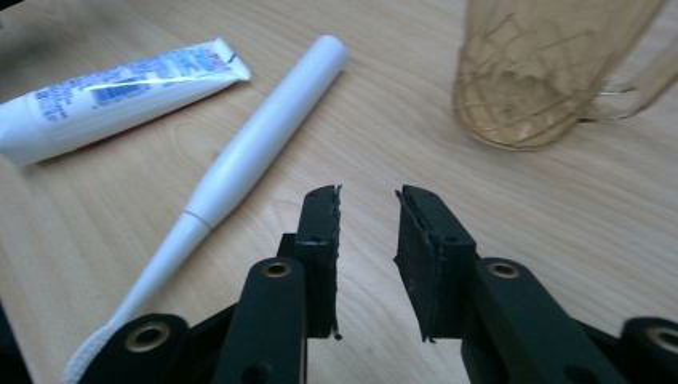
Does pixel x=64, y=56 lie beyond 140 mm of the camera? yep
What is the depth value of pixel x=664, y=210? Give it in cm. ~16.6 cm
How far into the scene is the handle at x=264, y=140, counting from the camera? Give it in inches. ~7.6 in
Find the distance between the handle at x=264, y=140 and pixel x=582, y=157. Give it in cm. ~17.4 cm
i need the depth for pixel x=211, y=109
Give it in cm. ~24.0 cm
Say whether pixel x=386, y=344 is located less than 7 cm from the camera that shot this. nope
